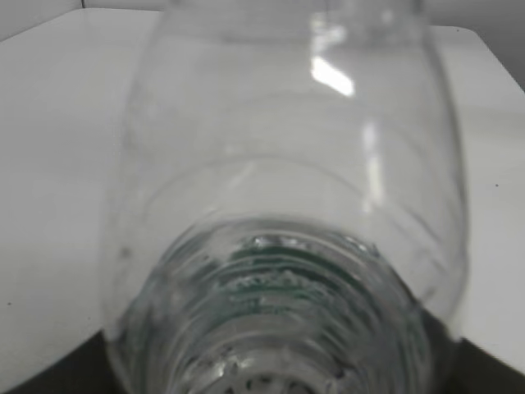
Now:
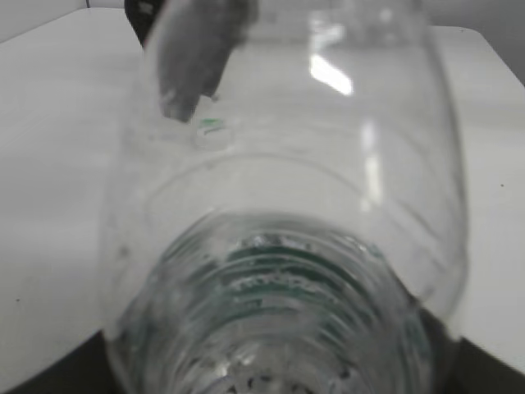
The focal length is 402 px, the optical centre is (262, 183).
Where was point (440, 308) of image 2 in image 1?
[442, 309]
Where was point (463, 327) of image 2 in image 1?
[463, 328]
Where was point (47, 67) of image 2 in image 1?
[41, 68]
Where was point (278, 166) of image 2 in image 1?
[275, 166]
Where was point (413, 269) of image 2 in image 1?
[411, 269]
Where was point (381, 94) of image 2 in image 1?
[378, 94]
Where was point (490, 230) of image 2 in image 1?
[488, 229]
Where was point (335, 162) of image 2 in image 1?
[332, 161]
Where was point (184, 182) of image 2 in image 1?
[180, 182]
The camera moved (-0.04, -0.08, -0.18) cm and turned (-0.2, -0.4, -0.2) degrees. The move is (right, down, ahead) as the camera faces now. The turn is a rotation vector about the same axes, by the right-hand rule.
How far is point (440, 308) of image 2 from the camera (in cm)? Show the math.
In image 1: (442, 309)
Lens distortion: small
Corrected for the turn = (442, 309) rotated by (0.2, 0.4, 0.2) degrees = (445, 308)
Disparity in x = 445 - 440 = 5 px, too small to triangulate
Estimated depth: about 18.6 cm
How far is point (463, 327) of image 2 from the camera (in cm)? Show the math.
In image 1: (463, 328)
Lens distortion: small
Corrected for the turn = (463, 328) rotated by (0.2, 0.4, 0.2) degrees = (466, 328)
Disparity in x = 466 - 463 = 3 px, too small to triangulate
Estimated depth: about 17.6 cm
